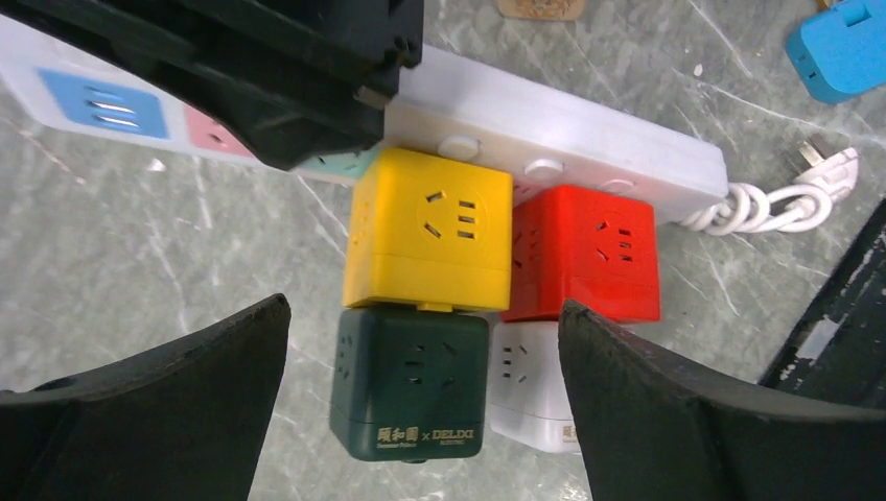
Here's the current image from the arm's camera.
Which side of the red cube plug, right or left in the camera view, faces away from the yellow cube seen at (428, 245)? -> right
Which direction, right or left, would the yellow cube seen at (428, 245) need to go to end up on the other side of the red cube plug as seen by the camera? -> right
